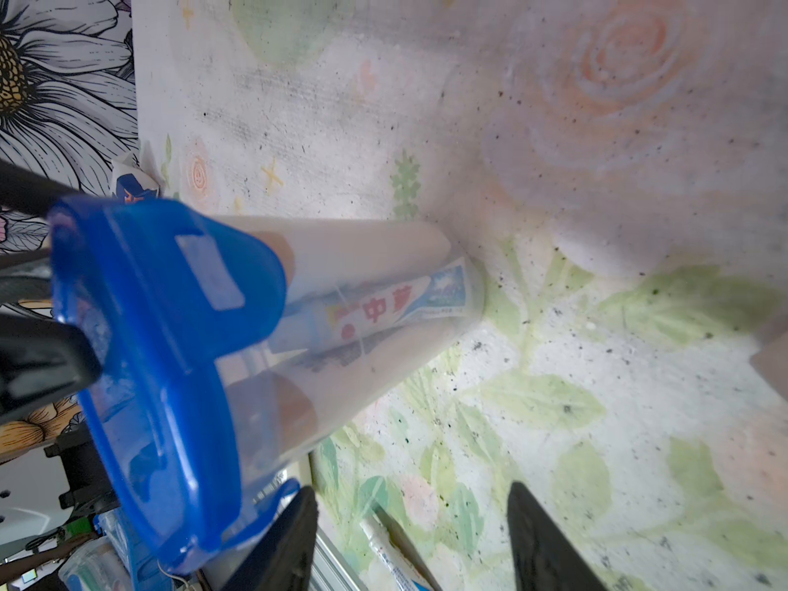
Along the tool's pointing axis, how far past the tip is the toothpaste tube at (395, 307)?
about 4.7 cm
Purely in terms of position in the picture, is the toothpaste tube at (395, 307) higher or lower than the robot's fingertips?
higher
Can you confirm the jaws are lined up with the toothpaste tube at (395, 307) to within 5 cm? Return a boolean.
true
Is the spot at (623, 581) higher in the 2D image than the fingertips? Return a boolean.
false
